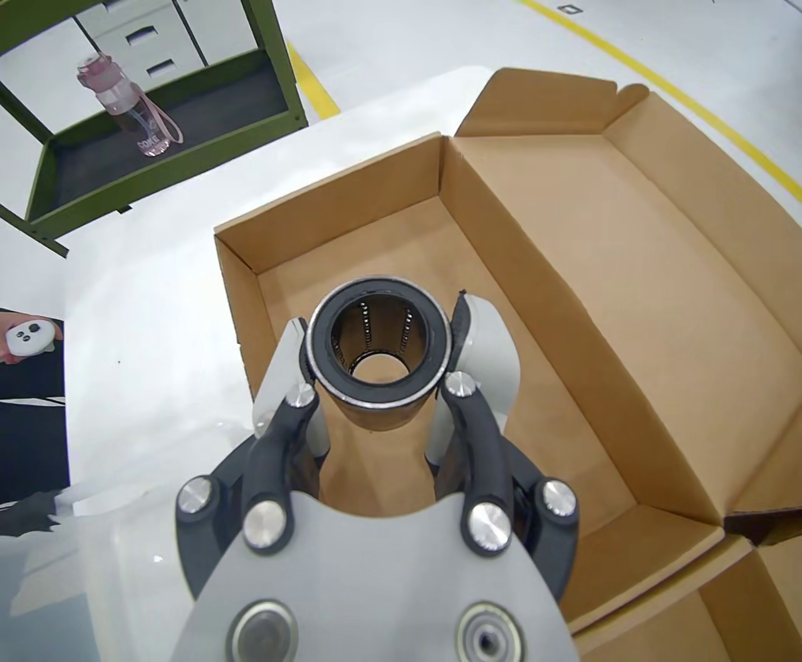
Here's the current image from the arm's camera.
> Reading the photo as a north-up map, which of the pink bottle at x=126, y=106 or the linear bearing at x=382, y=394 would you reach first when walking in from its northern edge?
the pink bottle
> A robot ignoring depth compares the image sizes of the pink bottle at x=126, y=106 and the linear bearing at x=382, y=394. Would it underestimate or overestimate the true size of the pink bottle at x=126, y=106 relative to the linear bearing at x=382, y=394?
underestimate
> Would a stick that only spans the distance from the camera to the pink bottle at x=126, y=106 be long enough to touch the linear bearing at x=382, y=394 from the camera?
yes
> Which way, left or right, would the linear bearing at x=382, y=394 travel in the picture if someone kicked it straight away from the pink bottle at x=126, y=106?
right
> With only leftward moves allowed in the camera's view, which of the linear bearing at x=382, y=394 or the pink bottle at x=126, y=106 should be moved to close the gap between them?
the linear bearing
